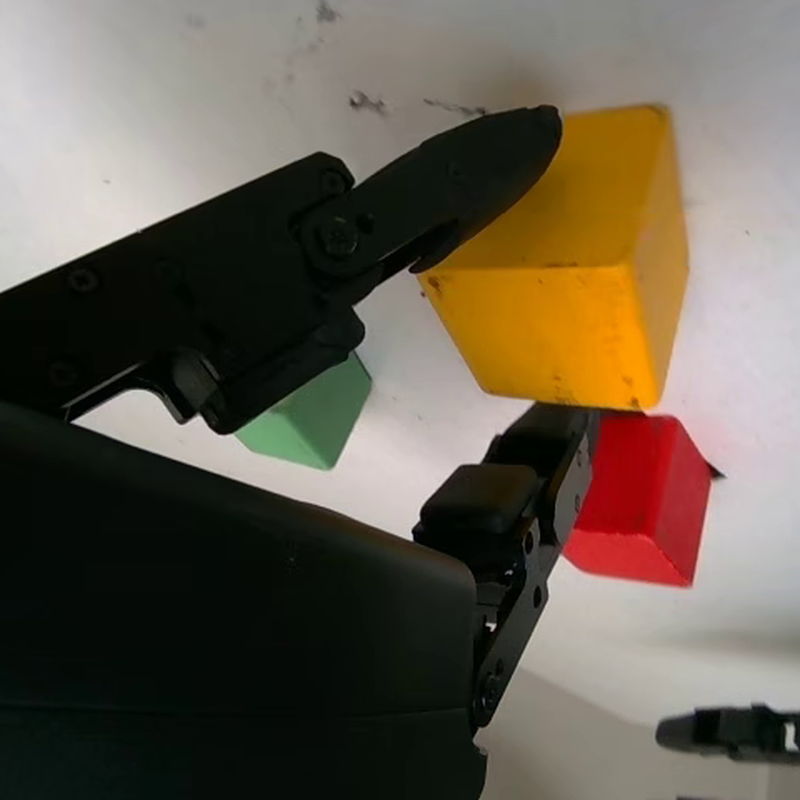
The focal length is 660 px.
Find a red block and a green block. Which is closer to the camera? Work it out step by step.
Red block: pixel (640, 520), depth ≈ 22.2 cm
Green block: pixel (302, 429), depth ≈ 26.0 cm
Compare the depths: 22.2 < 26.0
Answer: red block
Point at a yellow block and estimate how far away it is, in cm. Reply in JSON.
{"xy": [559, 304], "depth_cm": 13.0}
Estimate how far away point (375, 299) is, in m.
0.256
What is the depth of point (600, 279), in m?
0.120
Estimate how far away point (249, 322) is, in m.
0.084
